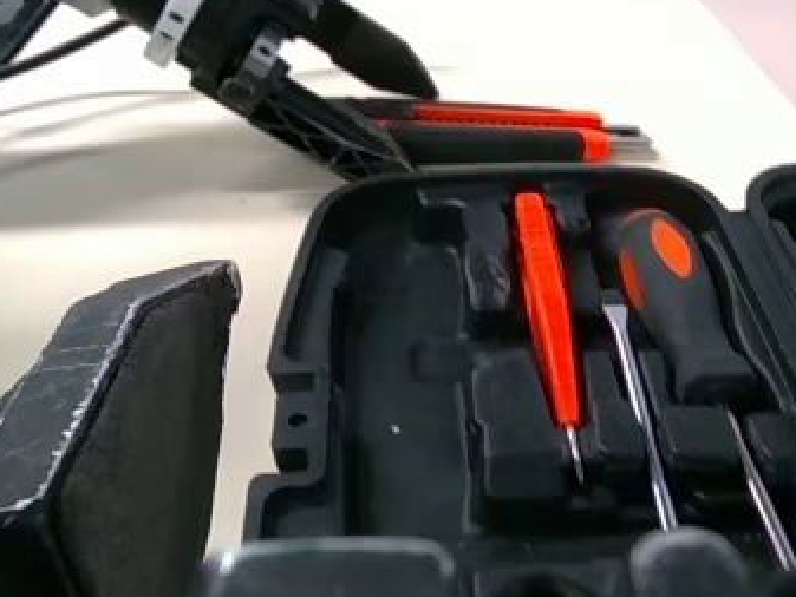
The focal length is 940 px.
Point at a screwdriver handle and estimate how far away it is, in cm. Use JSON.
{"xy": [662, 270], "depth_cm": 29.7}
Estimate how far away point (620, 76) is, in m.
0.485
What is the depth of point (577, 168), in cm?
33.3
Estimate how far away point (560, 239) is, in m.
0.318
